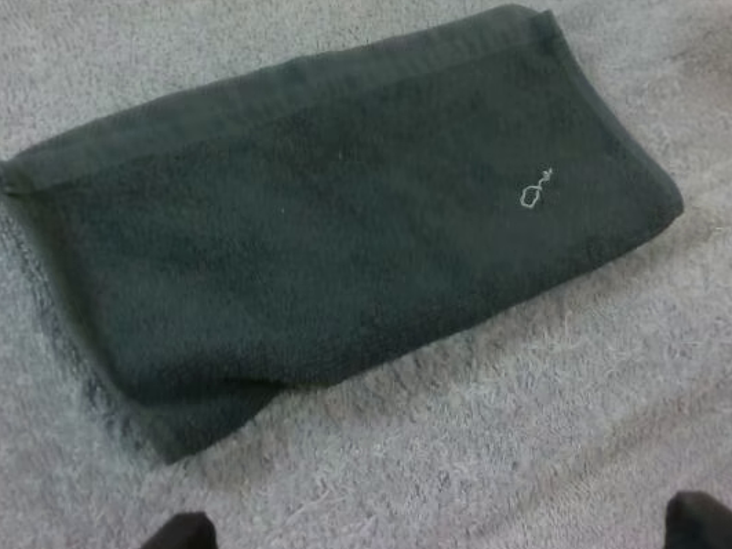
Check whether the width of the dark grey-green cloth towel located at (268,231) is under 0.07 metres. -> No
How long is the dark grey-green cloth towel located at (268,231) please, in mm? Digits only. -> 253
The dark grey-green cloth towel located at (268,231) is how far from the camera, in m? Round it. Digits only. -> 0.33
